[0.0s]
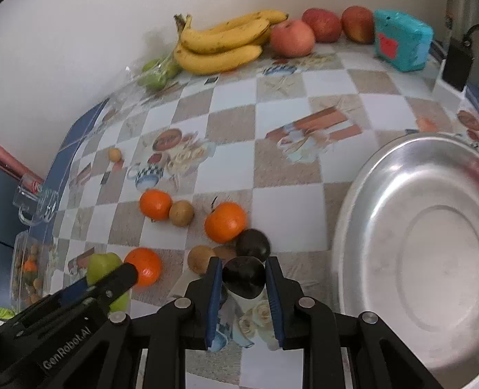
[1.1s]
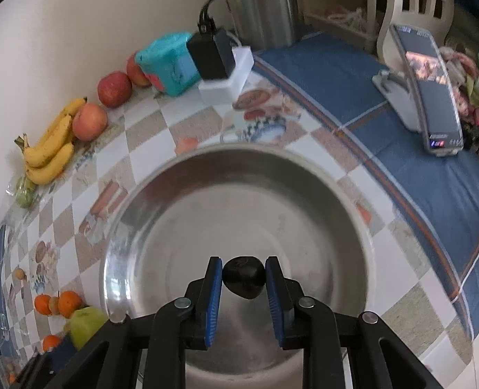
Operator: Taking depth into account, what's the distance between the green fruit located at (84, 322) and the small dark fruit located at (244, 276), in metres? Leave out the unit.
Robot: 0.137
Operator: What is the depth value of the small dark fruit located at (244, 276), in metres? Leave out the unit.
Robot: 0.110
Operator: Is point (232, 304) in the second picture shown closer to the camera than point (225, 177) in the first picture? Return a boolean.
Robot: true
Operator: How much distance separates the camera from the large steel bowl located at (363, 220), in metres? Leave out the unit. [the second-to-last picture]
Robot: 0.143
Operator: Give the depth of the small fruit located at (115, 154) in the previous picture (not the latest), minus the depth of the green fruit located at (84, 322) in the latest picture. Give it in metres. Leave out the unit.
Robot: 0.183
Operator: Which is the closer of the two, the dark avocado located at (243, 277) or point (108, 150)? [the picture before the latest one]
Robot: dark avocado located at (243, 277)
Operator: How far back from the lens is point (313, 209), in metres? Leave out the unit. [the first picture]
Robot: 0.173
